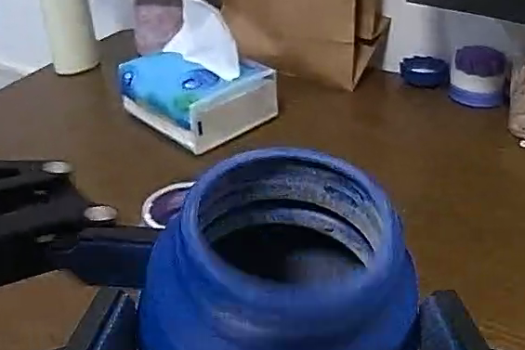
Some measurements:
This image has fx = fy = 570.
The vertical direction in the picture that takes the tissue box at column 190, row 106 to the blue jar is down.
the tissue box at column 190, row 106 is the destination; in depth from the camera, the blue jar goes farther
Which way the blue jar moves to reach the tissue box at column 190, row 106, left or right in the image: left.
